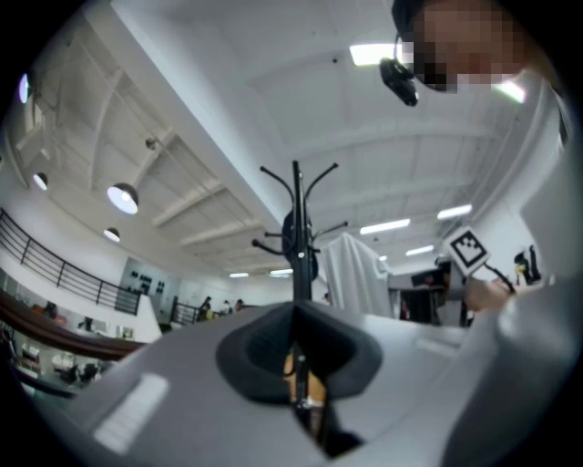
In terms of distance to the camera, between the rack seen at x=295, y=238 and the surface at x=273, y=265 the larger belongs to the surface at x=273, y=265.
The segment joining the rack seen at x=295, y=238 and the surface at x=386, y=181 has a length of 3.47 metres.
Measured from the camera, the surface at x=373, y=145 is 2.10 metres away.
